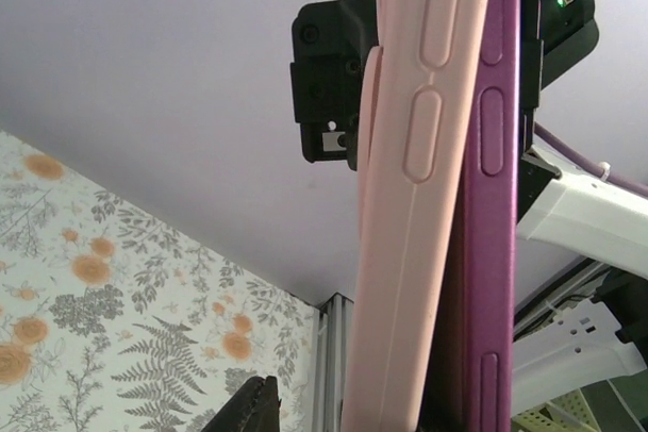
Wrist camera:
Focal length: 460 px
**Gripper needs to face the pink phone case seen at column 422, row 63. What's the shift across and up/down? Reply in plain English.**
Getting the TCP in line with the pink phone case seen at column 422, row 63 takes 1.1 cm to the right and 6.6 cm up.

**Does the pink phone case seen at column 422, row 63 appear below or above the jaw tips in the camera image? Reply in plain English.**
The pink phone case seen at column 422, row 63 appears above the jaw tips in the camera image.

